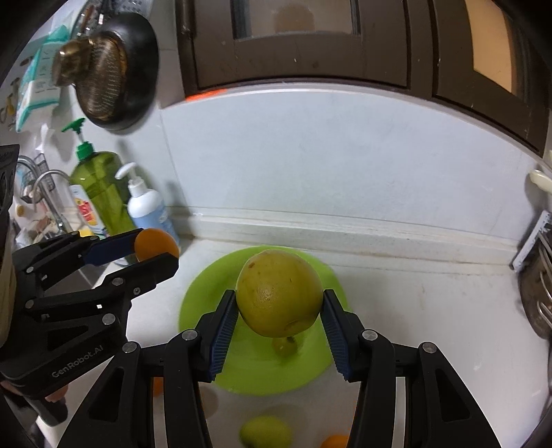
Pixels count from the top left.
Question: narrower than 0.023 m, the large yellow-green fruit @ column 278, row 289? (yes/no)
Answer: No

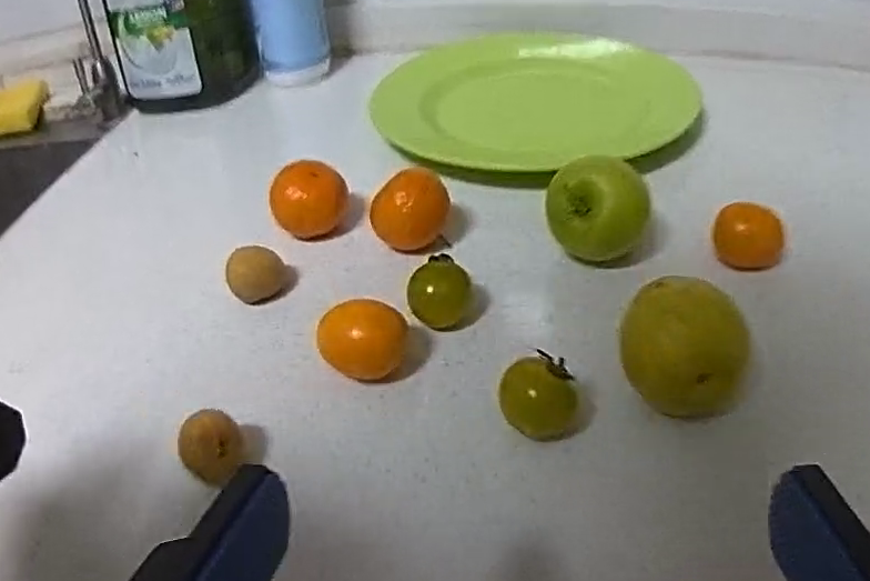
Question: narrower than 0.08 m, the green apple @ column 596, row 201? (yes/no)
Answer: Yes

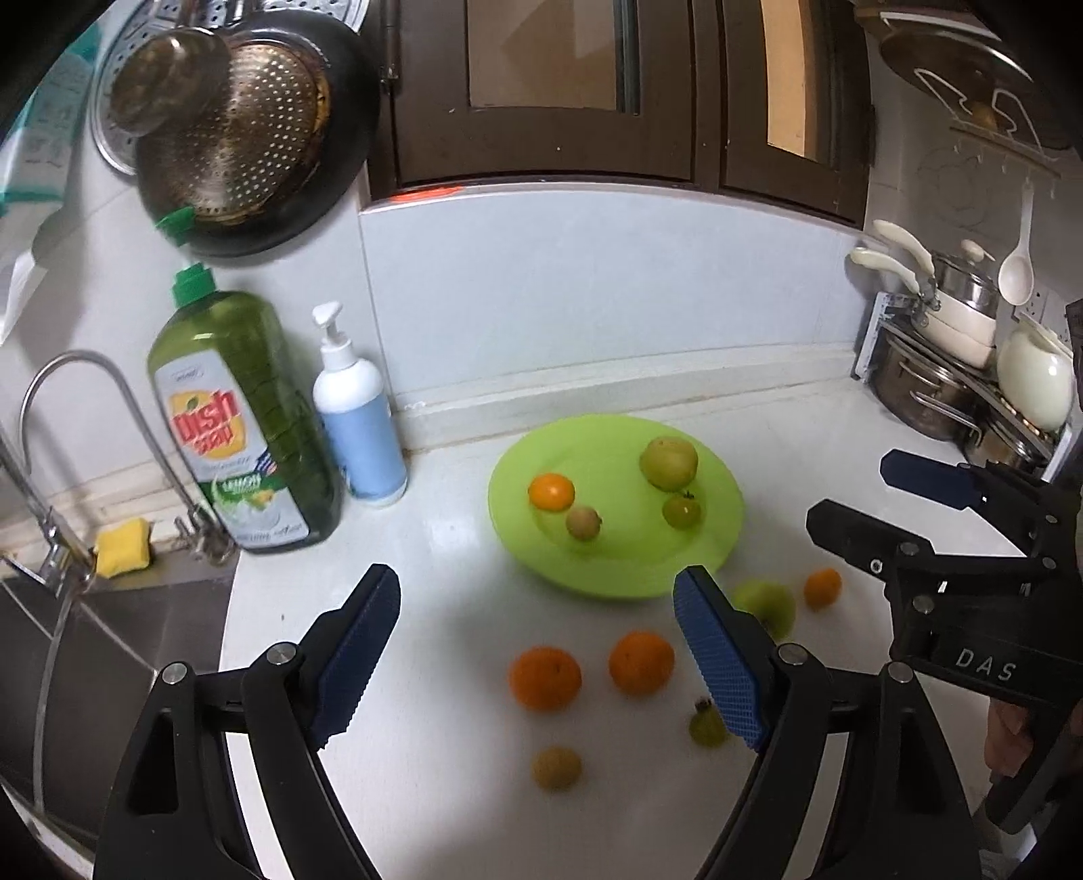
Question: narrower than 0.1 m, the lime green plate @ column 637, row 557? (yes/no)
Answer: No

